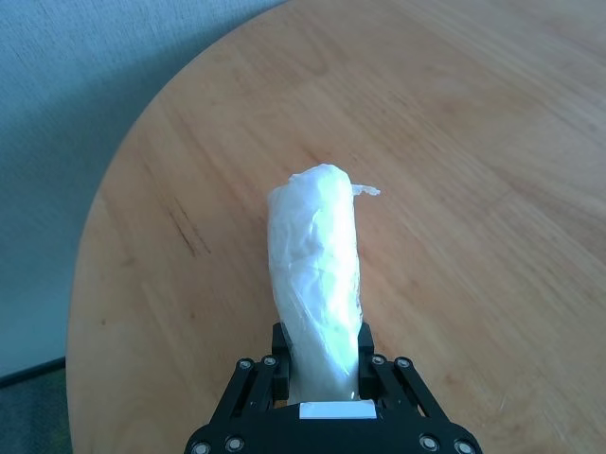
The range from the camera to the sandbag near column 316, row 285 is 6.0 in.
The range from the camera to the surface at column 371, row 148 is 10.3 in.
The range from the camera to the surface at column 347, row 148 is 10.3 in.
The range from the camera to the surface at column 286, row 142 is 10.5 in.
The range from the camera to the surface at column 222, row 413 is 4.5 in.
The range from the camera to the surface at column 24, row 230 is 20.0 in.
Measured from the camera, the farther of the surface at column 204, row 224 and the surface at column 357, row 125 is the surface at column 357, row 125.
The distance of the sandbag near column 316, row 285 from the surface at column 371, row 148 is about 5.6 in.
